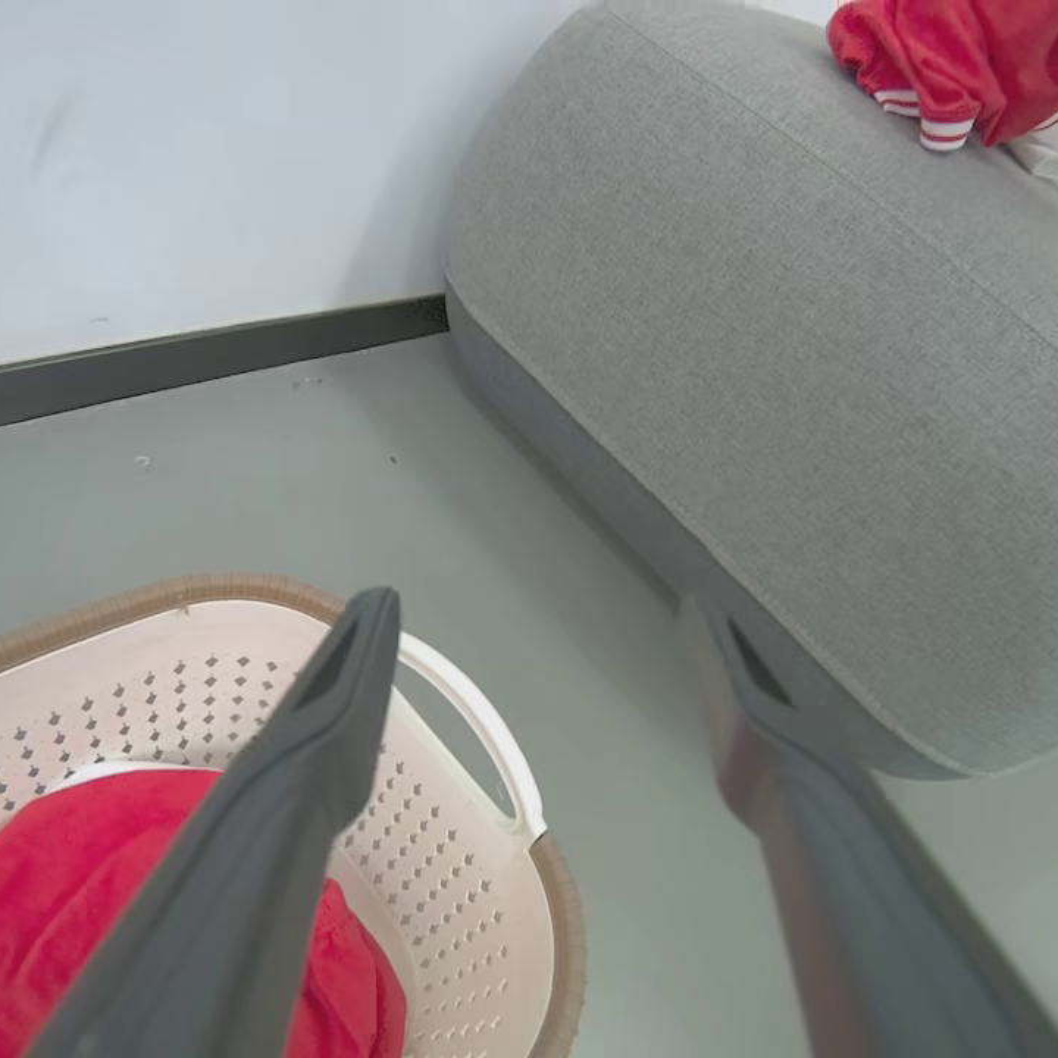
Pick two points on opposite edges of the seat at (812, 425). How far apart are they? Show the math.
Actual size ~ 34.8 cm
Edges: (669, 586), (1033, 178)
Size in pixels = sqrt((1033 - 669)**2 + (586 - 178)**2) = 547 px
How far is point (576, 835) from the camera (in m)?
0.445
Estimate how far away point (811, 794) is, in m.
0.070
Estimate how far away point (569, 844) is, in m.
0.439
